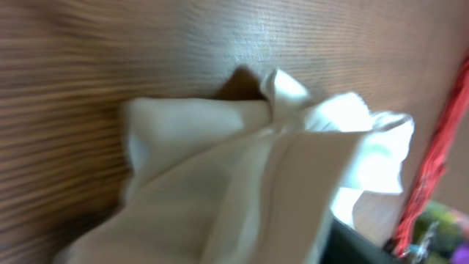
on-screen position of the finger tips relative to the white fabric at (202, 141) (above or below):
below
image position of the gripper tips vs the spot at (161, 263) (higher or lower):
higher
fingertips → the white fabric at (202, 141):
3.3 centimetres
